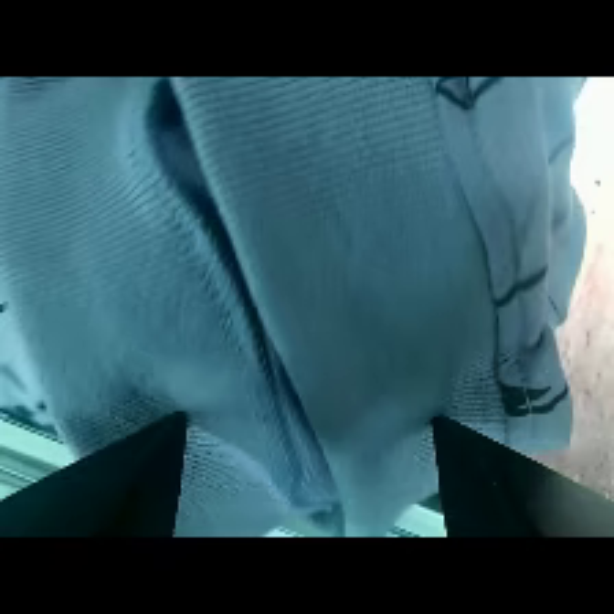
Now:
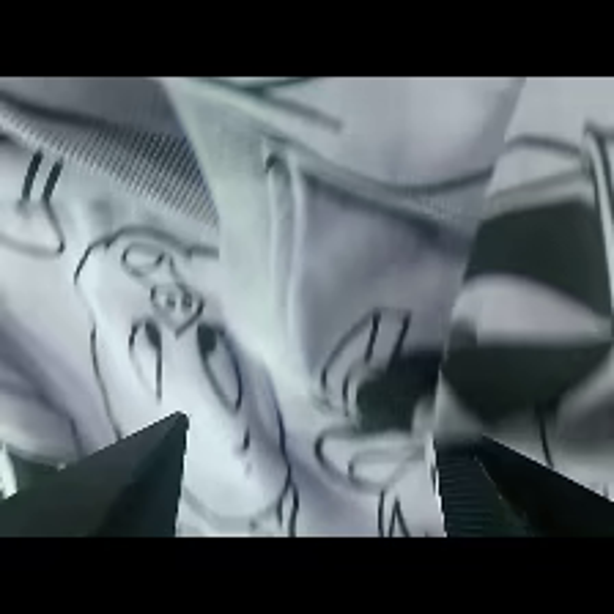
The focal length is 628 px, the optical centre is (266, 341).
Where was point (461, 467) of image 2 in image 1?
on the gripper
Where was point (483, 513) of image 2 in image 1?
on the gripper
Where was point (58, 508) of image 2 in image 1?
on the gripper
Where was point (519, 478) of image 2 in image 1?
on the gripper
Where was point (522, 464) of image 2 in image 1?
on the gripper
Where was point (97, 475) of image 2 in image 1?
on the gripper
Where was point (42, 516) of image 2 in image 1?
on the gripper
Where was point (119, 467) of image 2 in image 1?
on the gripper
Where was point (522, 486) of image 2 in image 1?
on the gripper
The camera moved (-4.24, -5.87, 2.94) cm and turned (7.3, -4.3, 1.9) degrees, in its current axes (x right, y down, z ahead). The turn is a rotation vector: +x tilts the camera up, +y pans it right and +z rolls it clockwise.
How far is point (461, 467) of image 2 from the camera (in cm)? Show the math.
Same point in image 1: it moves with the camera, so can't triangulate
Depth by eye ~ 14.3 cm
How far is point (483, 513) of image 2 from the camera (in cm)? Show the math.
Same point in image 1: it moves with the camera, so can't triangulate
Depth by eye ~ 13.2 cm
